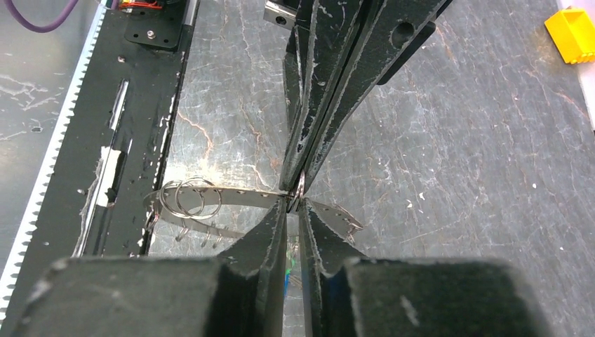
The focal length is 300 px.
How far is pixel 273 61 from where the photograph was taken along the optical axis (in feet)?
1.491

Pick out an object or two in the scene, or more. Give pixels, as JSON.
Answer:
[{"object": "green key", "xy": [288, 265]}]

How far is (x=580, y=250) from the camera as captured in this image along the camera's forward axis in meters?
0.455

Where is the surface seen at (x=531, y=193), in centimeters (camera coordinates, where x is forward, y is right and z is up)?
(47.1, 36.9, -3.7)

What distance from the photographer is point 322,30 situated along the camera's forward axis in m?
0.111

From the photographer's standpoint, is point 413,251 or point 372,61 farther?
point 413,251

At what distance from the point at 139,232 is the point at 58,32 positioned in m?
0.295

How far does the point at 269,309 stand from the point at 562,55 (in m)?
0.773

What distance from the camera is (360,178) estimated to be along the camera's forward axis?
423 millimetres

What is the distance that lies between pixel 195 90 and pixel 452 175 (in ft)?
1.288

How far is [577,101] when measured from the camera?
1.814 ft

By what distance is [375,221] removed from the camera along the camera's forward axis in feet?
1.338

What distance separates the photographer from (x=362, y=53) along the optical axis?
0.372 ft

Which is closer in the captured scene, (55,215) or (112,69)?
(55,215)

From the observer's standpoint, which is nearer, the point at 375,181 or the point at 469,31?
the point at 375,181

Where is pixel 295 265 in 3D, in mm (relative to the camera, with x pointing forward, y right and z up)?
(371, 0, -117)

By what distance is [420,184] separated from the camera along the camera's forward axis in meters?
0.438

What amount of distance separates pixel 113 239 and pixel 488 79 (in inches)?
24.53
